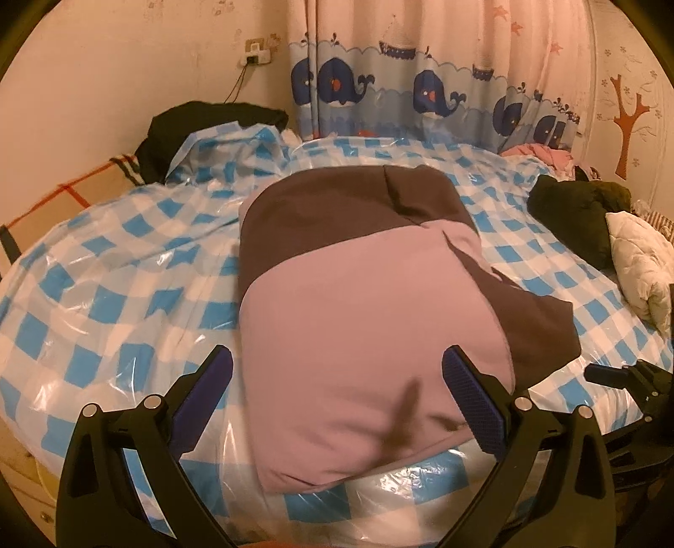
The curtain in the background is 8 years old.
Give the depth of the whale curtain seen at [421, 97] relative to the camera. I need it in centimeters.
89.5cm
Could you work out the distance between the surface at [199, 147] and the surface at [468, 458]? I need it in centimeters.
84.7cm
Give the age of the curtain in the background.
The curtain is 8 years old.
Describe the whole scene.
A pink and dark brown piece of fabric lies on a bed-like surface covered with blue and white checked plastic sheeting. Black gripper fingers reach in from the bottom, and more dark and pale fabric items lie around the edges. Behind them hangs a curtain with whales and boats, next to a wall decorated with an orange-brown tree.
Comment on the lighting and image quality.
The scene is lit well enough to see clearly, with a warm tint, shiny reflections on the plastic and dark rounded corners.
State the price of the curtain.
Can't tell from the photo.
how far between the whale curtain seen at [421, 97] and the black garment seen at [200, 116]
I need it in centimeters.
90.5cm
